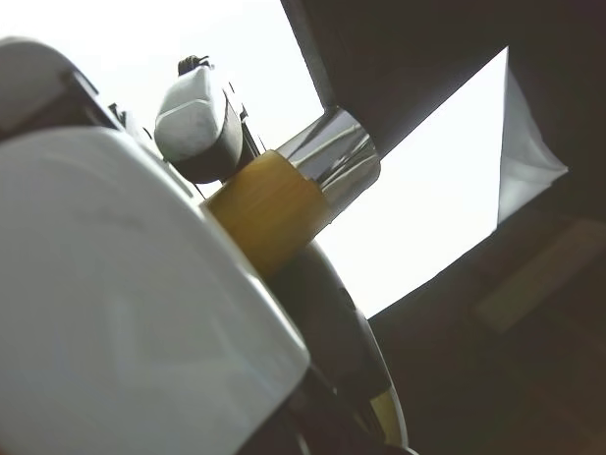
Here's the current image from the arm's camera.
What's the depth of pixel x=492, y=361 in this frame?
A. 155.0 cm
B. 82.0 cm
A
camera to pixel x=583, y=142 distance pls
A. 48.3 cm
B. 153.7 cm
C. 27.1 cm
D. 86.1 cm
A
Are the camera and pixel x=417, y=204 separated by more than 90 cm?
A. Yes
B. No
B
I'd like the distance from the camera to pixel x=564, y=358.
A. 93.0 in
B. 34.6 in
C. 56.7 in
C
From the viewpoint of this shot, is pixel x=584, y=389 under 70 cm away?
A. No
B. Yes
A
